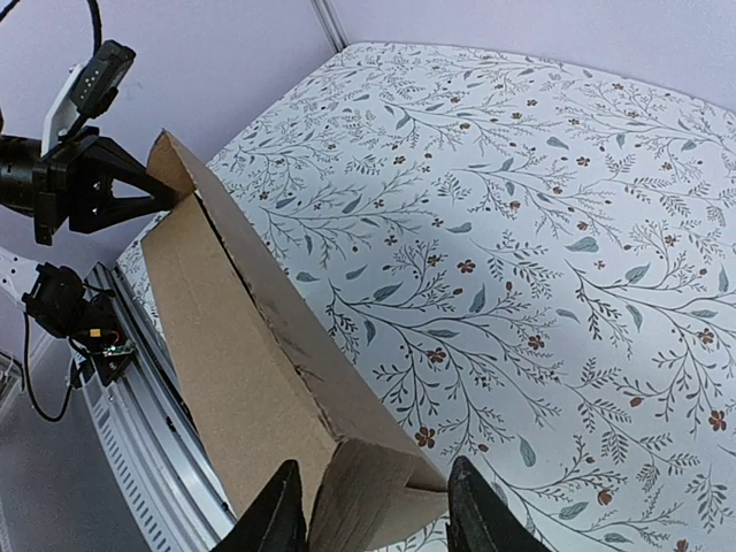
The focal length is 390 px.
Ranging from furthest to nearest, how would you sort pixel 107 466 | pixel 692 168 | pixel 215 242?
pixel 107 466 > pixel 692 168 > pixel 215 242

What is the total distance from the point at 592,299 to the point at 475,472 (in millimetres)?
292

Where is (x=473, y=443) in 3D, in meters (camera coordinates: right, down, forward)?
(0.082, 0.134, 0.284)

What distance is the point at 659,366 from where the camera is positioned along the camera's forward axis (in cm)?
25.8

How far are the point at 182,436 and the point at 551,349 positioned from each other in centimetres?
38.4

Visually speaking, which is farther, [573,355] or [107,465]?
[107,465]

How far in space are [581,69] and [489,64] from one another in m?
0.157

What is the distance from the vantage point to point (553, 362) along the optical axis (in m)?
0.297

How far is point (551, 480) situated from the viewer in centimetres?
24.6

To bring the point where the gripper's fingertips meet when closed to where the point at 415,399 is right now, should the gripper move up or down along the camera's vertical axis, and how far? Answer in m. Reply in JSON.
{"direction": "down", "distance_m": 0.054}

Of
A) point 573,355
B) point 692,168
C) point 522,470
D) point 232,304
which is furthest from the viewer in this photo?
point 692,168

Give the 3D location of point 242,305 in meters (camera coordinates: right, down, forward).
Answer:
(-0.067, 0.017, 0.198)

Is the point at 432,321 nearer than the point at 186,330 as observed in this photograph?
No

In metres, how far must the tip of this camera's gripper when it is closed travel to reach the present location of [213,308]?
0.147

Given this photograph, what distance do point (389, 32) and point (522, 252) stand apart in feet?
2.052

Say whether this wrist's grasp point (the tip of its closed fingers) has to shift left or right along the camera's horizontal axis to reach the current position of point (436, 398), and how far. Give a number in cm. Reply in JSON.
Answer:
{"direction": "right", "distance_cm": 5.5}

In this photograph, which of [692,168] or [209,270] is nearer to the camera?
[209,270]

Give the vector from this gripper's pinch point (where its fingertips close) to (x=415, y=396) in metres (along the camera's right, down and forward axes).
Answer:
(0.038, 0.052, 0.231)

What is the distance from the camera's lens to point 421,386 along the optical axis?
1.069ft

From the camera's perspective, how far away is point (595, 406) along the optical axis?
0.867ft

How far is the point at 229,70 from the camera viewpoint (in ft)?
2.265

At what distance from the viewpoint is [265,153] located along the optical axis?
2.091ft

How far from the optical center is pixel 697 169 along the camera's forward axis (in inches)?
13.32

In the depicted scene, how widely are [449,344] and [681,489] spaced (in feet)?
0.785

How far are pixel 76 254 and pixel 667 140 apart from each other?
968mm

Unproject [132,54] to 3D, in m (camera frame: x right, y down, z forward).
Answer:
(-0.166, -0.154, 0.211)

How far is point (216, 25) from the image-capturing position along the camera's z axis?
0.624 m
